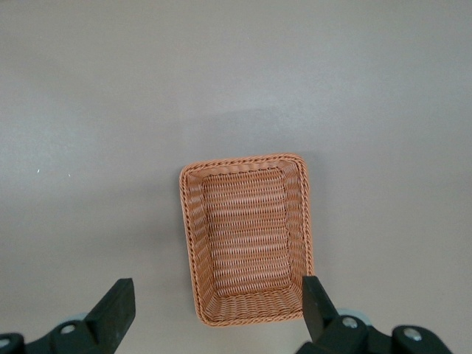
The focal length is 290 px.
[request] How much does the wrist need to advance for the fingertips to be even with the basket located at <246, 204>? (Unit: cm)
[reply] Close to 44 cm.
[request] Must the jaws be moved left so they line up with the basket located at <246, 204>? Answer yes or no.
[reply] no
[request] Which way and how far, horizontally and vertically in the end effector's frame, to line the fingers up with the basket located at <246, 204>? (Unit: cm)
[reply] Move the gripper 3 cm right and 5 cm down.
